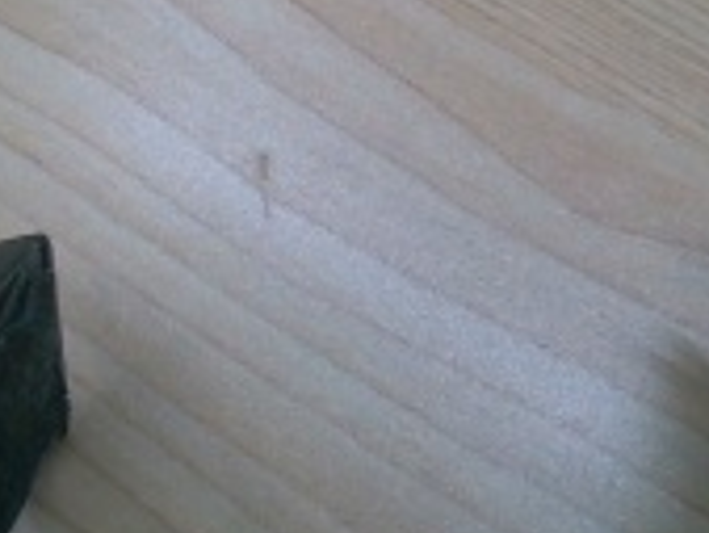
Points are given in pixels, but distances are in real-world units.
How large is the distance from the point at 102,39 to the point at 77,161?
0.068 ft

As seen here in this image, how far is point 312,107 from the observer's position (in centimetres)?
12.5

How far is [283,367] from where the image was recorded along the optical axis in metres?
0.108

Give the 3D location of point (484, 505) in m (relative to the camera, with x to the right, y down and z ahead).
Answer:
(0.014, 0.026, 0.103)

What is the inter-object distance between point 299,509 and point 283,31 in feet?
0.221

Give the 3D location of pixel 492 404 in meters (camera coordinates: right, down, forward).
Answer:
(0.016, 0.016, 0.107)

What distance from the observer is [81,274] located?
11.2 centimetres

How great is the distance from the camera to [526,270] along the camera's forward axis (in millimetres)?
115

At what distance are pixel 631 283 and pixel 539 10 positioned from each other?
4.5cm

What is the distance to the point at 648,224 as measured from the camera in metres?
0.119

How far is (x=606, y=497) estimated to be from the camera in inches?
4.08

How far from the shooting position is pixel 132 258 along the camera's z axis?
0.371 ft

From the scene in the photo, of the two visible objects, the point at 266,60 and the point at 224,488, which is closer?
the point at 224,488

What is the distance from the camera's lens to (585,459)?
0.105m

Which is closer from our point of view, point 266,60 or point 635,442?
point 635,442

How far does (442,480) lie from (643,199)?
0.153ft

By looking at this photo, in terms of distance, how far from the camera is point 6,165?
0.118 metres

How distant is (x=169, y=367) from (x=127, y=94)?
0.040 metres

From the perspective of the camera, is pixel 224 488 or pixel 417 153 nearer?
pixel 224 488

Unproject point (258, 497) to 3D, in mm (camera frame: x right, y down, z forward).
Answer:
(-11, 25, 101)

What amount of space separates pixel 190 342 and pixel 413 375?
1.05 inches
